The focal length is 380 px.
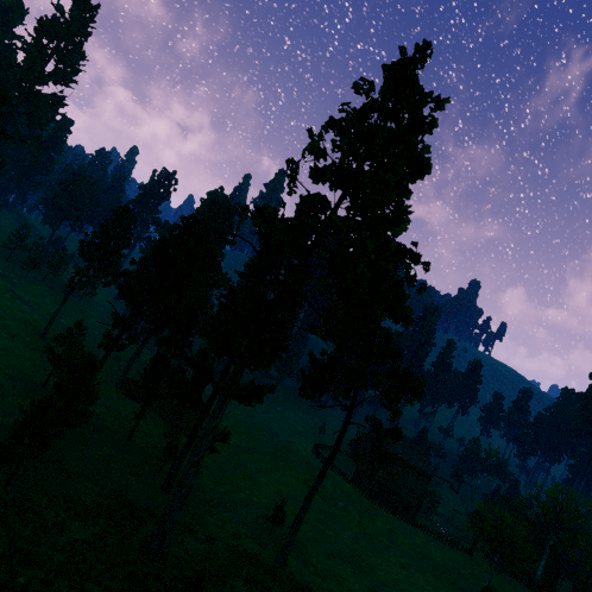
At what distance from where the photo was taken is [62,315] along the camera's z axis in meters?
75.6

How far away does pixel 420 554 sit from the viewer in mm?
54093

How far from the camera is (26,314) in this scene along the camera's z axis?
64.7 metres

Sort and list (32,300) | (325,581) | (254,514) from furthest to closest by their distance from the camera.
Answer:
(32,300), (254,514), (325,581)

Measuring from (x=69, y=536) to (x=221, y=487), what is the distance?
23929mm

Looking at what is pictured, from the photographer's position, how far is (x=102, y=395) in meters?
55.7

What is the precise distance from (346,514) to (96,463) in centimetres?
3623

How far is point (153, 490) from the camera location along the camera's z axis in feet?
123

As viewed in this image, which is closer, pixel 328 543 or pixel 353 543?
pixel 328 543

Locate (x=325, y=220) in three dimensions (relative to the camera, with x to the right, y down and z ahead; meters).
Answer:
(2.01, -5.19, 25.34)

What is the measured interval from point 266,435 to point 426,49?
66.5 metres

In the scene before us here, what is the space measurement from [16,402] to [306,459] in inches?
1718

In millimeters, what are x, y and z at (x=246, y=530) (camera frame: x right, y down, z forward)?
(-4655, 22381, 38378)

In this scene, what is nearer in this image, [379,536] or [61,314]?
[379,536]

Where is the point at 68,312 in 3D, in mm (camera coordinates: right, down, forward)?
(-46214, 2911, 79160)

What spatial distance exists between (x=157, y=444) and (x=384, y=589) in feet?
98.7

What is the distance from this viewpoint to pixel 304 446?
76.0 metres

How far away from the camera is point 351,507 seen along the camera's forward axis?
2303 inches

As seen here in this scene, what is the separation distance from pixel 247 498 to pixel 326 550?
33.9ft

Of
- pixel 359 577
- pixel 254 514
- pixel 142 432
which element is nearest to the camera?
pixel 359 577

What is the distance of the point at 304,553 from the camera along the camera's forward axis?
1550 inches

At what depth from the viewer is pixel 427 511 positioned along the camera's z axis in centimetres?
7499
